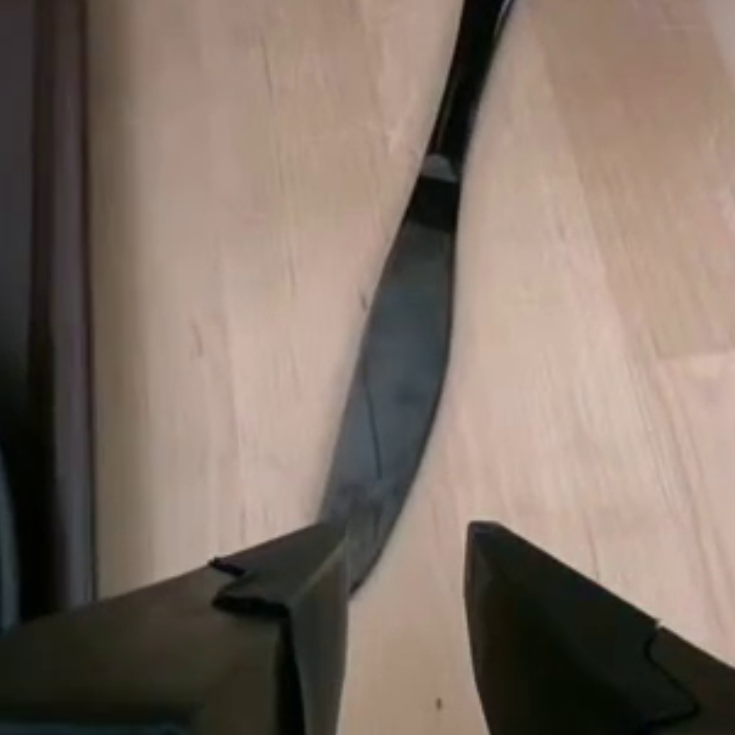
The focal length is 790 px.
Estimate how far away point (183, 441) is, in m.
0.18
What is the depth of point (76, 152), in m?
0.20
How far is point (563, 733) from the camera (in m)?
0.07
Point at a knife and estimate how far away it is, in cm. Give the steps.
Position in the image: (405, 351)
Edge pixels: (382, 269), (450, 287)
Apparent span = √((450 - 382)² + (287 - 269)²) = 70 px
Physical span ≈ 1.7 cm
Distance = focal length × physical span / apparent span = 790 × 1.7 / 70 = 19.2 cm
